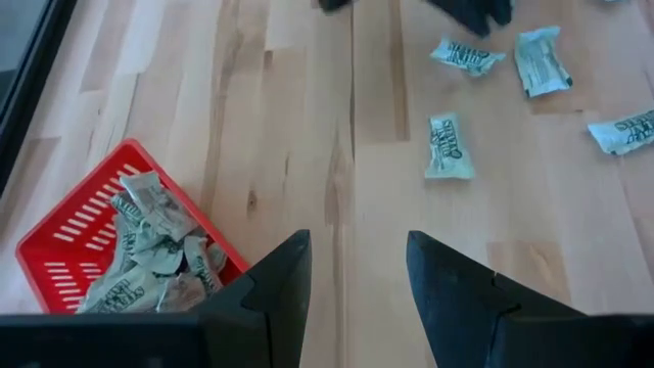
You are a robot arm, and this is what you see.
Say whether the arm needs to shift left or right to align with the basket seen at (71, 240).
Left
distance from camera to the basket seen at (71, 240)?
25.1cm
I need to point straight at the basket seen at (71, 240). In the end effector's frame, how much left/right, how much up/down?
20.9cm to the left, 6.9cm down
